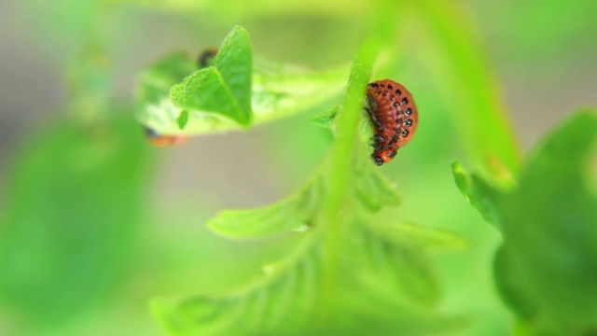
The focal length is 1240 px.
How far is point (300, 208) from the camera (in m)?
0.127
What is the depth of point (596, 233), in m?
0.104
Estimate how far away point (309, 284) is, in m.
0.125
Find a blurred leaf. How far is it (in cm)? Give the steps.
Pixel: (270, 217)
Endpoints: (215, 231), (319, 202)
Size in the image = √((319 - 215)² + (231 - 202)²) = 108 px
Actual size ≈ 1.1 cm
Distance = focal length × actual size / size in the image = 1240 × 1.1 / 108 = 12.6 cm
